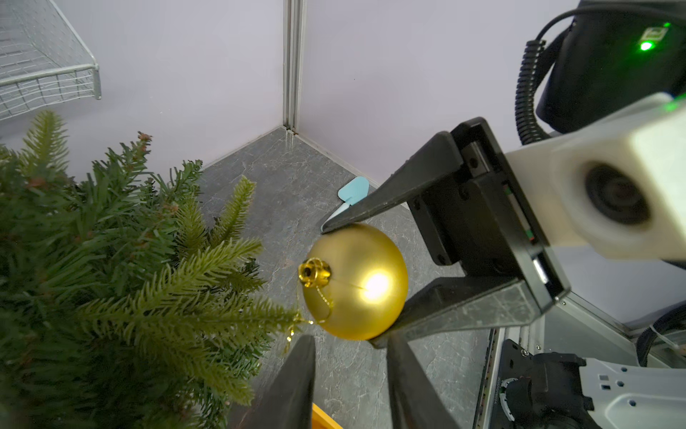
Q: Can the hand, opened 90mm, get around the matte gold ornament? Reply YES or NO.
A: YES
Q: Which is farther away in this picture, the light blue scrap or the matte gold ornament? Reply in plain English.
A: The more distant is the light blue scrap.
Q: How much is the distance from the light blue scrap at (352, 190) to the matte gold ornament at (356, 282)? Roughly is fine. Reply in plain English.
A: Estimated: 509mm.
